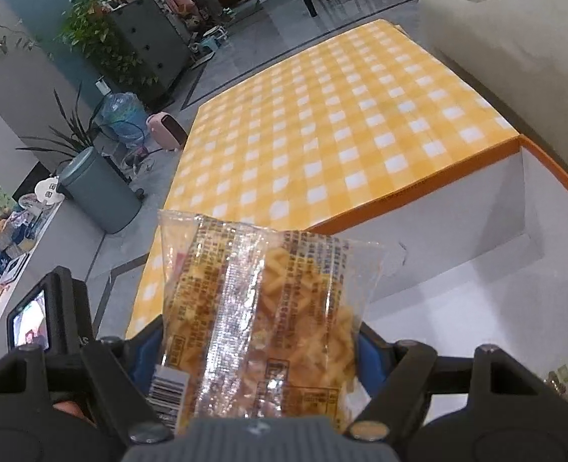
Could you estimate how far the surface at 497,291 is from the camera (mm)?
284
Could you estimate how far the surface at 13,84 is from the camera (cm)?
169.6
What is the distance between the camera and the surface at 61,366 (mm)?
74
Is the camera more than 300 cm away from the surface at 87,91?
no
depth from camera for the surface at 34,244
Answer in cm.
138.0
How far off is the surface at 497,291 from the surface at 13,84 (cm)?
246.8
